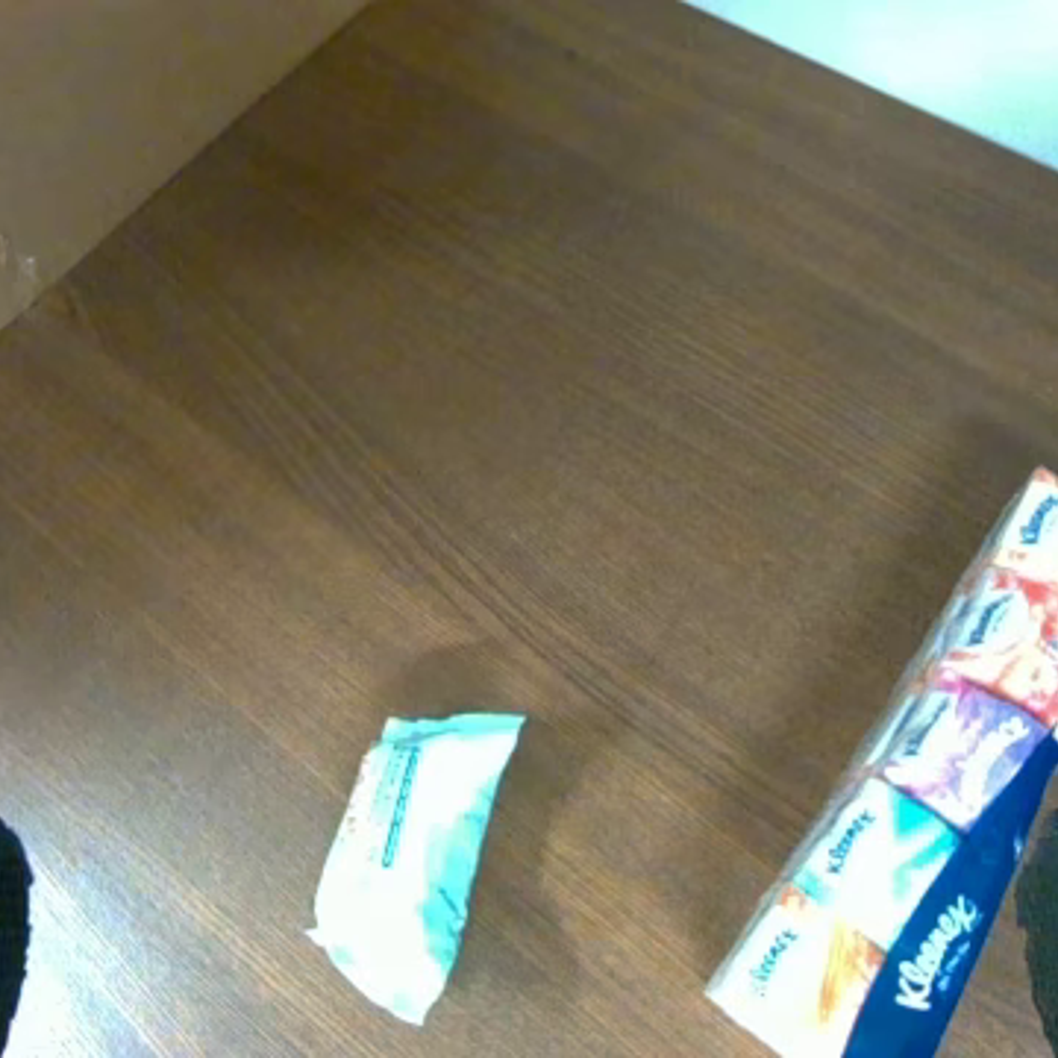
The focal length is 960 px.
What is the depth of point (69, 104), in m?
0.524
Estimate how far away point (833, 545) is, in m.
0.473
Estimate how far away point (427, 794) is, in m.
0.396
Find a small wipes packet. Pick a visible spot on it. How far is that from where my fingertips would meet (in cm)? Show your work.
Where the fingertips would meet: pixel (550, 869), depth ≈ 9.5 cm
Small wipes packet: pixel (404, 853), depth ≈ 38.7 cm
Forward = object depth − fingertip depth = 38.7 − 9.5 = 29.2 cm
Right of the fingertips ≈ -6.2 cm
Down from the fingertips ≈ 9.7 cm
Straight-line distance = √(forward² + right² + down²) = √(29.2² + (-6.2)² + 9.7²) = 31.4 cm
